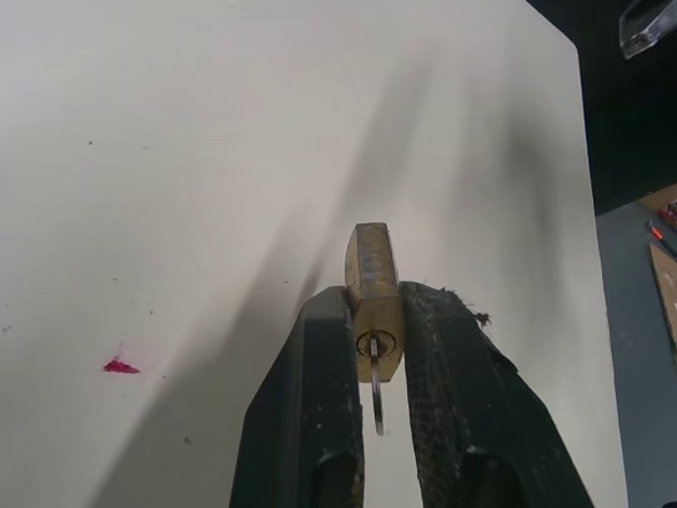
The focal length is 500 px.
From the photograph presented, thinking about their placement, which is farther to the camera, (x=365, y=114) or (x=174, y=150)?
(x=365, y=114)

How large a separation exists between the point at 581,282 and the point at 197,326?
193 millimetres

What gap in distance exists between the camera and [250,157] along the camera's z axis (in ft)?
0.521

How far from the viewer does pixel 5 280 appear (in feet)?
0.331

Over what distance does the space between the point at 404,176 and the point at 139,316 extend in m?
0.123

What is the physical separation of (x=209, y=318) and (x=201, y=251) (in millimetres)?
20

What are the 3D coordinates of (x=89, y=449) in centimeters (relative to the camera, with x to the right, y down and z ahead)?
(-4.8, 3.8, 9.4)

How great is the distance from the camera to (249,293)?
132 mm

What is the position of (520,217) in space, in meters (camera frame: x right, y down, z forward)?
(0.087, -0.017, 0.237)

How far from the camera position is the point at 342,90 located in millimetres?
209

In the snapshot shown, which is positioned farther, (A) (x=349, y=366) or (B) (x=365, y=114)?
(B) (x=365, y=114)

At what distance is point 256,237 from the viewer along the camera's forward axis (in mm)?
144

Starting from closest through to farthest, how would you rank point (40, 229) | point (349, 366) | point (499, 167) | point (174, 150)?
1. point (349, 366)
2. point (40, 229)
3. point (174, 150)
4. point (499, 167)

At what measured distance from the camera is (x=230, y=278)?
0.430ft

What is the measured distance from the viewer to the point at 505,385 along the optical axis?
0.069 metres

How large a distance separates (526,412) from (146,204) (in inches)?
4.10

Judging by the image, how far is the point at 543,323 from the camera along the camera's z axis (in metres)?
0.204

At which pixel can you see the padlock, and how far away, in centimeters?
(372, 295), 9.2 centimeters

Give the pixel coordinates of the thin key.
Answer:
(379, 405)
